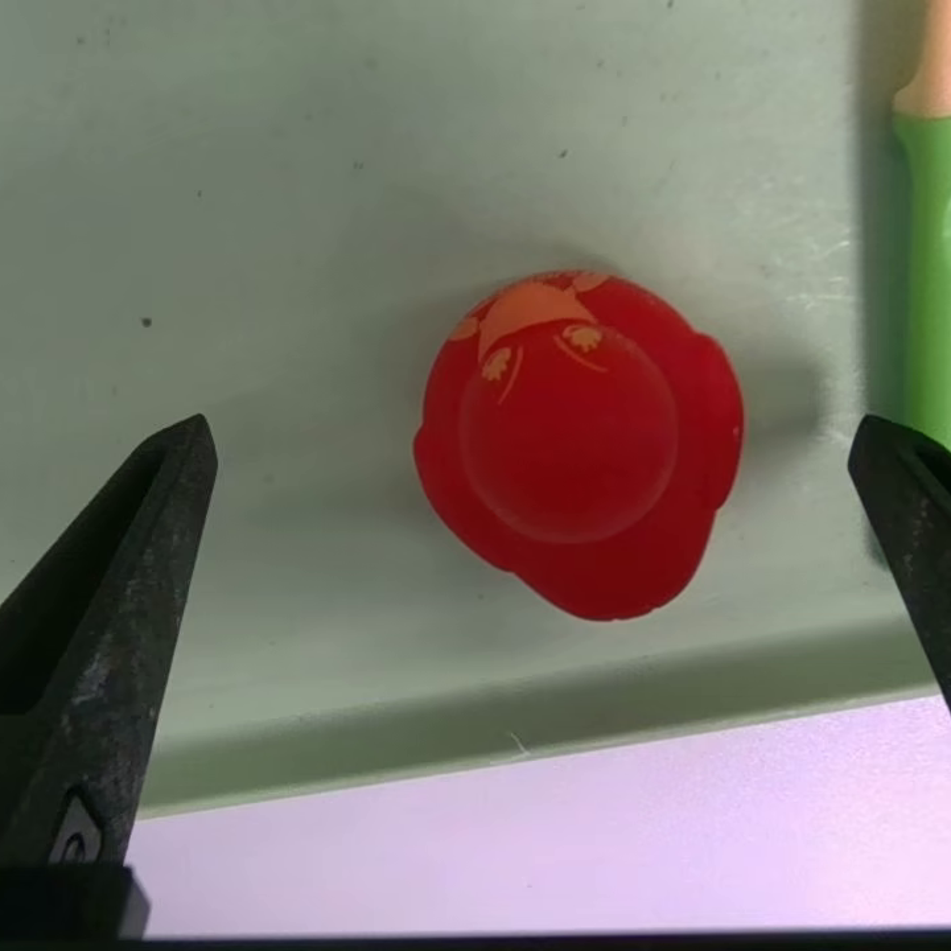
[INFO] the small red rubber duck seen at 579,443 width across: 5 cm.
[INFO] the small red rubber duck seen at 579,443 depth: 10 cm.
